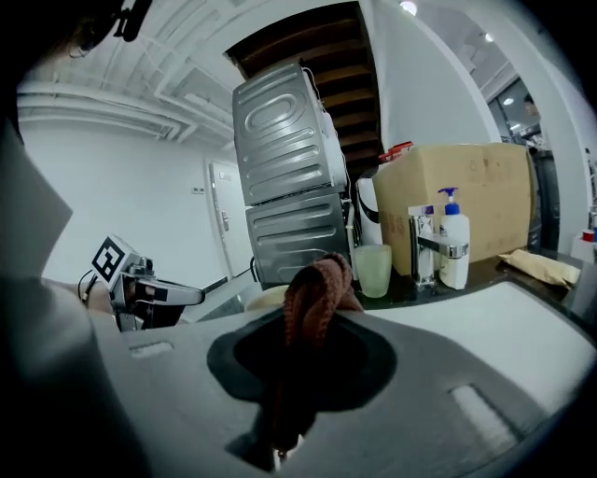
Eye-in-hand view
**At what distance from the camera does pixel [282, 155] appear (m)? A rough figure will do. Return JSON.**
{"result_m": 0.62}

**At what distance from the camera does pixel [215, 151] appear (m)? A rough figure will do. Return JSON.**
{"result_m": 2.15}

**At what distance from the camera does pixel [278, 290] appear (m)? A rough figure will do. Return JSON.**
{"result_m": 0.28}

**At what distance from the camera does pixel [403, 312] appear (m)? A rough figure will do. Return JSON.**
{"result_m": 0.21}

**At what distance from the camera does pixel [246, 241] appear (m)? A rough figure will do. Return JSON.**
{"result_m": 2.68}

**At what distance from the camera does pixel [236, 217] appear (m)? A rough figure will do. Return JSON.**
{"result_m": 2.50}

